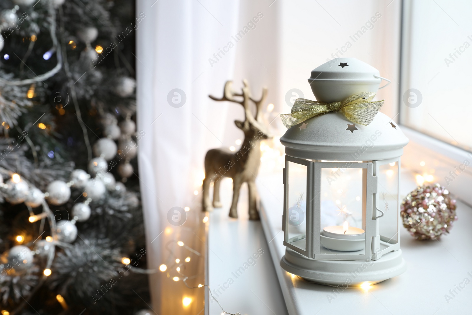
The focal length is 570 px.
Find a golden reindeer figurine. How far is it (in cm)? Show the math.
Pixel: (239, 158)
Edges: (230, 216), (247, 80)
Apparent size = √((247 − 230)² + (216 − 80)²) = 137 px
True size ≈ 19.0 cm
Distance = focal length × true size ÷ apparent size = 570 × 19.0 ÷ 137 = 79.1 cm
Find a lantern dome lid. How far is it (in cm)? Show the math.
Pixel: (344, 139)
Edges: (280, 139), (408, 139)
Apparent size = 408 − 280 = 128 px
True size ≈ 11.0 cm
Distance = focal length × true size ÷ apparent size = 570 × 11.0 ÷ 128 = 49.0 cm
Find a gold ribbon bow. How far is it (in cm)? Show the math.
Pixel: (347, 107)
Edges: (280, 114), (382, 104)
Apparent size = √((382 − 280)² + (114 − 104)²) = 102 px
True size ≈ 8.9 cm
Distance = focal length × true size ÷ apparent size = 570 × 8.9 ÷ 102 = 49.7 cm
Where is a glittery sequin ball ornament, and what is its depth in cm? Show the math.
Pixel: (428, 212)
Edges: (408, 231), (448, 193)
Apparent size = √((448 − 408)² + (231 − 193)²) = 55 px
True size ≈ 5.7 cm
Distance = focal length × true size ÷ apparent size = 570 × 5.7 ÷ 55 = 59.1 cm
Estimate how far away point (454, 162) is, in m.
0.688
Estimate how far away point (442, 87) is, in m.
0.747
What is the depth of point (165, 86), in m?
0.892
